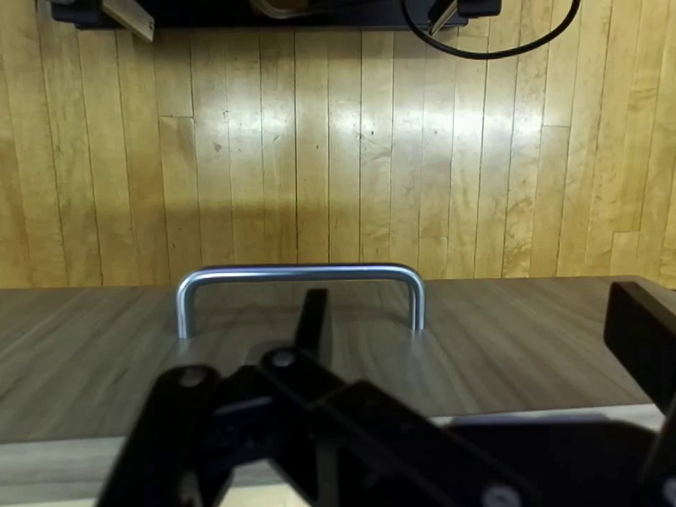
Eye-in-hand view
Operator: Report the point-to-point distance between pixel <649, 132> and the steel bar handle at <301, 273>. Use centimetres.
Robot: About 101.9 cm
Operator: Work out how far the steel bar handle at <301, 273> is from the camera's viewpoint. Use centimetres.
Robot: About 22.3 cm
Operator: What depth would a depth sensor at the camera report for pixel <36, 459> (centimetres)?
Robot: About 15.3 cm
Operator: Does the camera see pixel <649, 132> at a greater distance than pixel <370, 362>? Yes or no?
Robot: Yes
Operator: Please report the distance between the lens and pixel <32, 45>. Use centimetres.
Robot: About 86.4 cm
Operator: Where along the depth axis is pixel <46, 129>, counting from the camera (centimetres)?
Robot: About 89.5 cm
